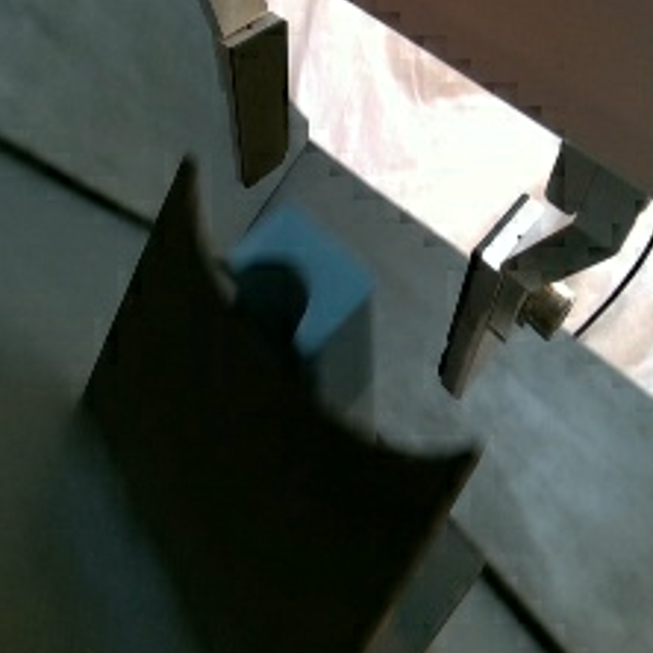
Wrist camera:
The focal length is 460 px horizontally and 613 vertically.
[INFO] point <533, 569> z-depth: 0.290 m
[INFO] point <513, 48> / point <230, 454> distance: 0.096 m
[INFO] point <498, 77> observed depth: 0.075 m
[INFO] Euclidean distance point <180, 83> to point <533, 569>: 0.418 m
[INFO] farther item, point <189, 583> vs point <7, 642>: Point <189, 583>
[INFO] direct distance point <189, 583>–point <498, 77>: 0.118 m
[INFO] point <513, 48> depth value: 0.072 m
